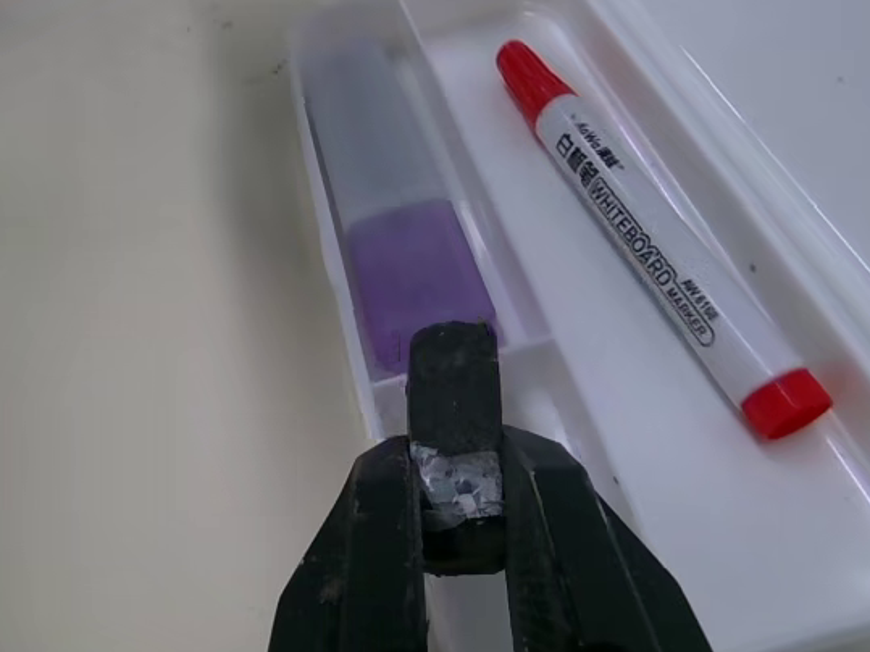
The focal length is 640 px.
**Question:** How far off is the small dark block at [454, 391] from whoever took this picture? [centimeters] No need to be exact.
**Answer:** Around 10 cm

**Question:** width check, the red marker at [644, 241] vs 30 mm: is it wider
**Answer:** No

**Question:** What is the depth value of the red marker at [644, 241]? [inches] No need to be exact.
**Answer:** Around 6 in

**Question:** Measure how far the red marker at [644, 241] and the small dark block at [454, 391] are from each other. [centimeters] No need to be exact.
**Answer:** Around 8 cm

